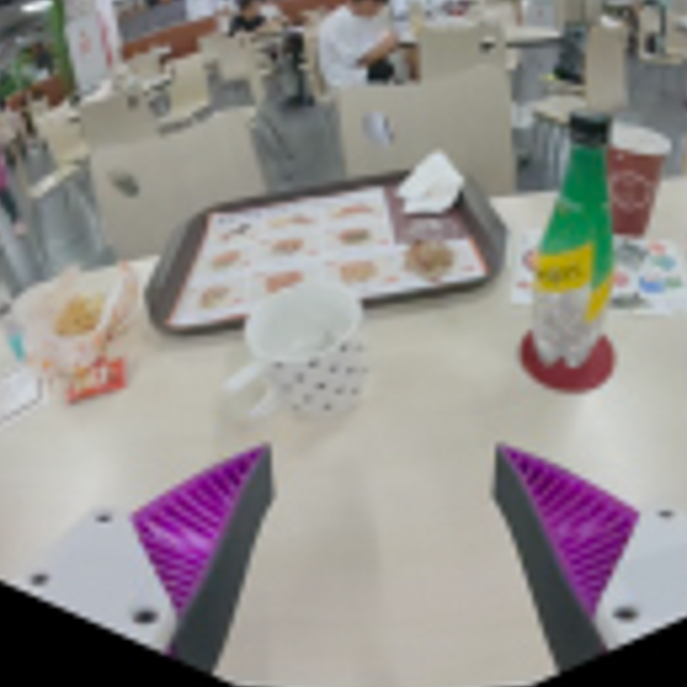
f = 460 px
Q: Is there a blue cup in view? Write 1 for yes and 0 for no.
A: 0
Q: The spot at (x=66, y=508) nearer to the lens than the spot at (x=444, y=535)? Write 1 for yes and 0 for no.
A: 0
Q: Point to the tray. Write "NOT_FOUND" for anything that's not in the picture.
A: (x=322, y=247)
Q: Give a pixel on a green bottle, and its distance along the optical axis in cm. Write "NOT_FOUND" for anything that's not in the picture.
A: (x=572, y=247), 29.4 cm
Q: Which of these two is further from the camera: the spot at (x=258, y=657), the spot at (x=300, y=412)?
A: spot at (x=300, y=412)
